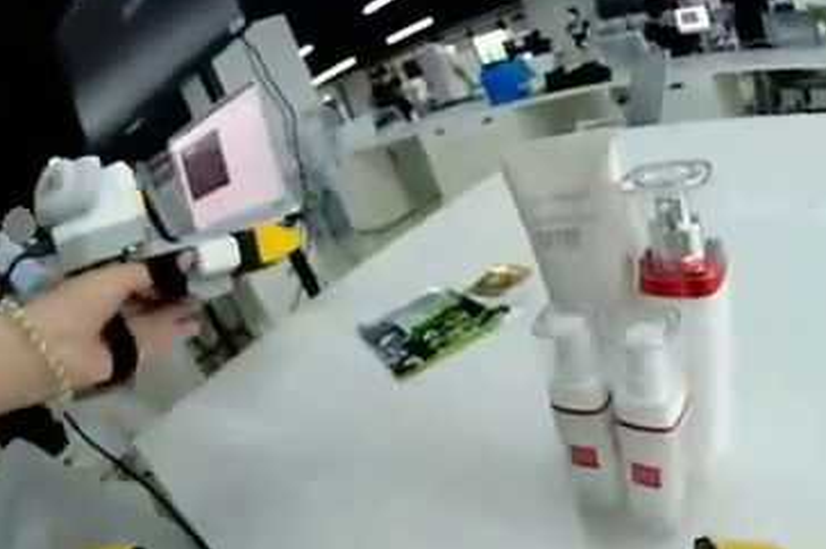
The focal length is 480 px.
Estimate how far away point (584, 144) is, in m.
0.19
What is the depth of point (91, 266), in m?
0.26
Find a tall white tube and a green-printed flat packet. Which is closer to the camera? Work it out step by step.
Tall white tube: pixel (566, 227), depth ~ 21.2 cm
Green-printed flat packet: pixel (434, 327), depth ~ 50.6 cm
Compare the depths: 21.2 < 50.6
Closer to the camera: tall white tube
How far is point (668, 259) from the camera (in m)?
0.18
